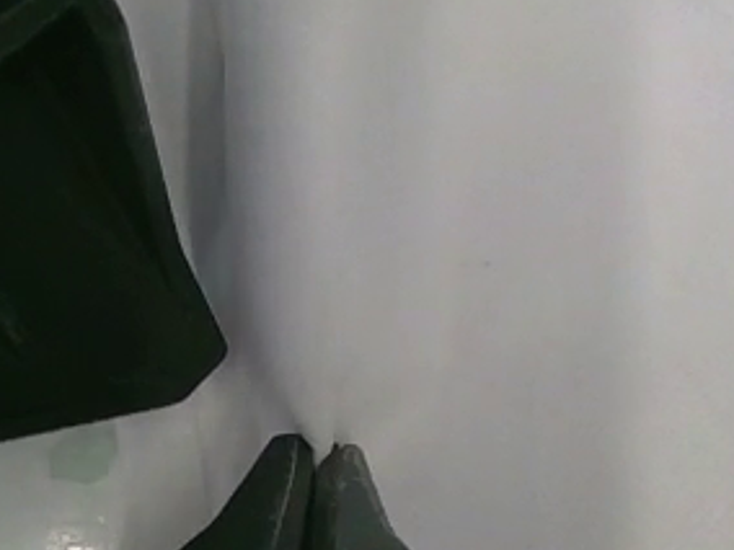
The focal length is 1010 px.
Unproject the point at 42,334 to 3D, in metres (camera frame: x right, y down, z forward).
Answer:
(-0.039, 0.007, 0.122)

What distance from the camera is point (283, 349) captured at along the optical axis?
0.541 ft

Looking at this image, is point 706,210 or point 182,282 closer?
point 182,282

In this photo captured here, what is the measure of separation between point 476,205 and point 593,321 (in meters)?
0.03

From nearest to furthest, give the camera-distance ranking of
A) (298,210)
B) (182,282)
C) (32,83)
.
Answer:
1. (32,83)
2. (182,282)
3. (298,210)

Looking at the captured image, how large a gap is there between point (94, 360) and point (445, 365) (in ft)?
0.21

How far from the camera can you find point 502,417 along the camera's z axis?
0.570ft

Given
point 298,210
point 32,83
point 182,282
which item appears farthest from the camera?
point 298,210

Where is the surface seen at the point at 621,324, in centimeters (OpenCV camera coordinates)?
(4.5, 0.9, 17.6)

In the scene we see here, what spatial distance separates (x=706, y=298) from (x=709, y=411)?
20 mm

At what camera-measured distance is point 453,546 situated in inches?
6.81

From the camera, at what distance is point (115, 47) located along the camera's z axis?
0.10 meters

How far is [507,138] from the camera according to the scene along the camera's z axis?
6.78 inches

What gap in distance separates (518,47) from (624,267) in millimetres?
42

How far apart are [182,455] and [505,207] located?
2.70 inches

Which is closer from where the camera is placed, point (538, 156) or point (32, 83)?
point (32, 83)

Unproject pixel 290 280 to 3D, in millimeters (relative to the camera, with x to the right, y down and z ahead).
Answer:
(-12, 1, 164)

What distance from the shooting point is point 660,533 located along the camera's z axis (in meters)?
0.18

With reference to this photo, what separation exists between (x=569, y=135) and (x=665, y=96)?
0.061 feet

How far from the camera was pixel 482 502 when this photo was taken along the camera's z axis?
0.569 ft

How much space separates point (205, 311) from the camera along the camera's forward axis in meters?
0.14

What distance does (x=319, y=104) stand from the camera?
0.16 m

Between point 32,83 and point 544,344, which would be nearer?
point 32,83
